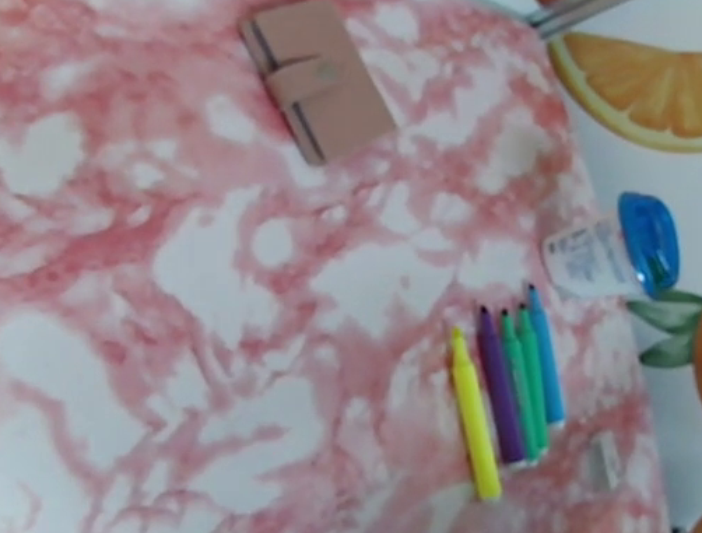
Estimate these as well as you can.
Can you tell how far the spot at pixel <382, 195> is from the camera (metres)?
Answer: 0.392 metres
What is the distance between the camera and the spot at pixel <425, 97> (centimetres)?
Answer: 45.7 centimetres
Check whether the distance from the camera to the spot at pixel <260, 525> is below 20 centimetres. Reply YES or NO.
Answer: NO
